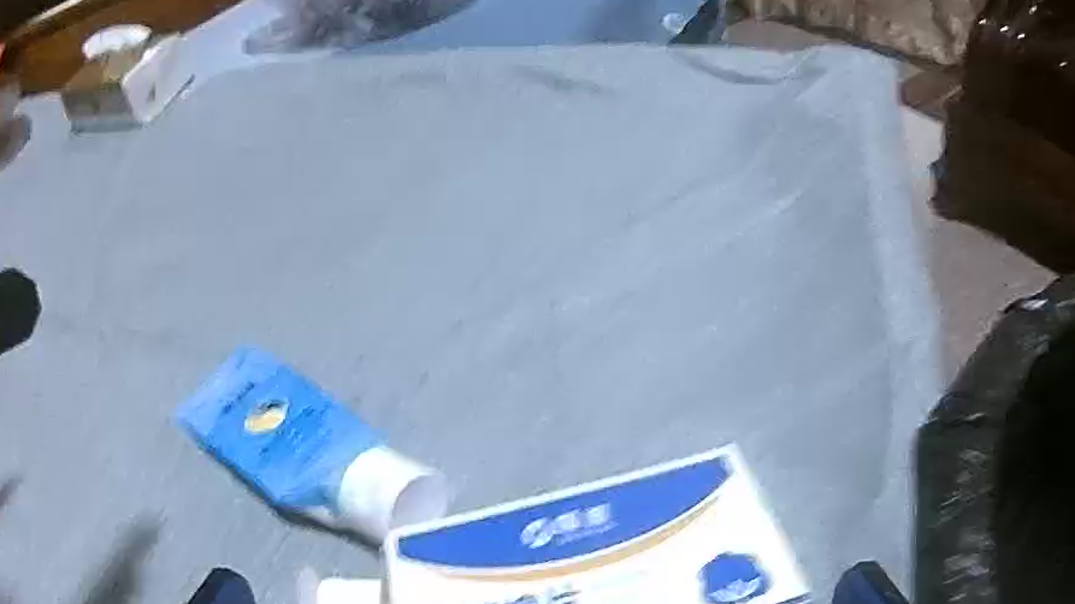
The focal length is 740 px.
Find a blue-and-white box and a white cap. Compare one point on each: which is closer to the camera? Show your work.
Blue-and-white box: pixel (653, 576), depth ≈ 17.8 cm
White cap: pixel (385, 490), depth ≈ 22.0 cm
Compare the depths: 17.8 < 22.0
Answer: blue-and-white box
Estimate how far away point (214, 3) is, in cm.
122.4
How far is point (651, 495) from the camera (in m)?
0.198
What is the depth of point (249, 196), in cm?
43.4
